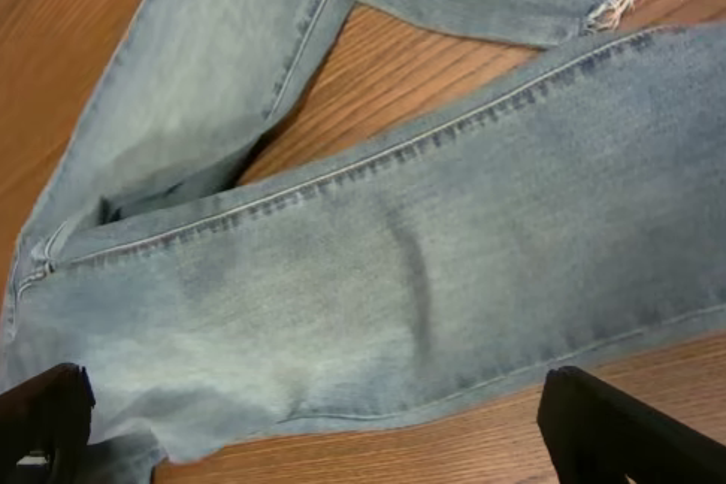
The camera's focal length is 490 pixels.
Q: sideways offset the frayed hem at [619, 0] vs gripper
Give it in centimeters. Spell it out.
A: Right by sixteen centimetres.
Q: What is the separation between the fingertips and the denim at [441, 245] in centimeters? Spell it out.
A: Twenty-two centimetres.
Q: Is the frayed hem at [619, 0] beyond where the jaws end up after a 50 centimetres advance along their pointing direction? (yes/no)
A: No.
